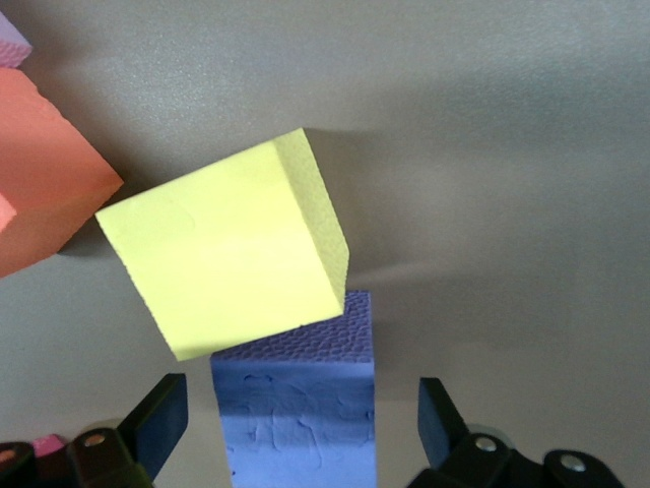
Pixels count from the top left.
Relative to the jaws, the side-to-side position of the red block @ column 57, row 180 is 9.2 centimetres left.
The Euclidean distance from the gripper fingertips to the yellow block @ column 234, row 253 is 7.6 centimetres.
